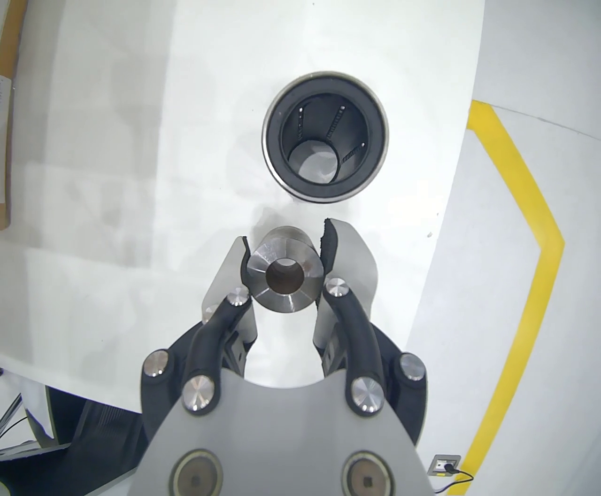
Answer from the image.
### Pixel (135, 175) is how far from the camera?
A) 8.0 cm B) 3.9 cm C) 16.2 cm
C) 16.2 cm

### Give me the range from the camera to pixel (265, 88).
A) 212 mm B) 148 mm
B) 148 mm

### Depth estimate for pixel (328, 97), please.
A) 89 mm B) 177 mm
A) 89 mm

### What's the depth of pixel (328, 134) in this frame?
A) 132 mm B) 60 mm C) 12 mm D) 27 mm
A) 132 mm

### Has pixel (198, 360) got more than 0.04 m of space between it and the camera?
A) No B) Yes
B) Yes

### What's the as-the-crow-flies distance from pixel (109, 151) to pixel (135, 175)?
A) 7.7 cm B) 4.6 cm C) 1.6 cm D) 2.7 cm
D) 2.7 cm

